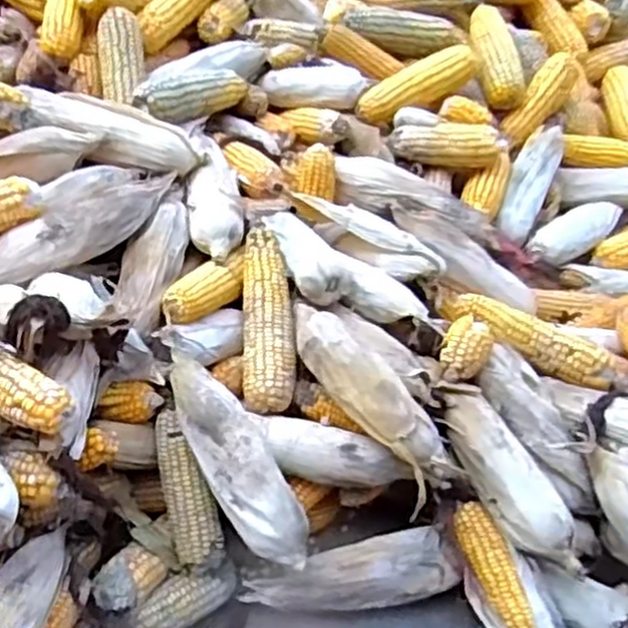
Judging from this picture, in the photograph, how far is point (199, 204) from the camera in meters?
0.83

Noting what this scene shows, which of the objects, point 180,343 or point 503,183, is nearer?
point 180,343

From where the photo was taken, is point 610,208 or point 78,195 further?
point 610,208

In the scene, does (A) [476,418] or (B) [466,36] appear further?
(B) [466,36]

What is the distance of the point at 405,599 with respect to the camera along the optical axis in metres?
0.75

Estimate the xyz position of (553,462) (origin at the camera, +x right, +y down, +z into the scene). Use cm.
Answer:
(23.0, 14.5, 75.5)

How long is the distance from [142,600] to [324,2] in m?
0.89

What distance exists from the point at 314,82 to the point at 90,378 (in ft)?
1.84

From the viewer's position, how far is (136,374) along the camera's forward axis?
71.7cm

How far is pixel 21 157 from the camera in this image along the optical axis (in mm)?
757

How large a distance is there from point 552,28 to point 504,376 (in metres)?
0.69

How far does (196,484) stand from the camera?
2.306ft

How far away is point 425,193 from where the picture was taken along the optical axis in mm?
948

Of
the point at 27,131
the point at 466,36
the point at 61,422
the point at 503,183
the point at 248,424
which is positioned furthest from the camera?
the point at 466,36

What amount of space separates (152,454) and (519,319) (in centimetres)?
40.3

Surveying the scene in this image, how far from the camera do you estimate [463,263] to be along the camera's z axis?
35.18 inches

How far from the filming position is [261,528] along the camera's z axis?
67.1 cm

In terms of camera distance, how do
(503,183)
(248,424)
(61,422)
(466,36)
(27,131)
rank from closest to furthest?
(61,422), (248,424), (27,131), (503,183), (466,36)

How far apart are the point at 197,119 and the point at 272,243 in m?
0.24

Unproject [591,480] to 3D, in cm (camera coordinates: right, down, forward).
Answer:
(27.0, 16.4, 76.6)

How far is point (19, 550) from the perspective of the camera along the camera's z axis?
0.61 metres

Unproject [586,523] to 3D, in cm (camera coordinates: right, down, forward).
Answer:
(28.1, 21.8, 80.7)

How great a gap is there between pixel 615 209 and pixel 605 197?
0.092 feet
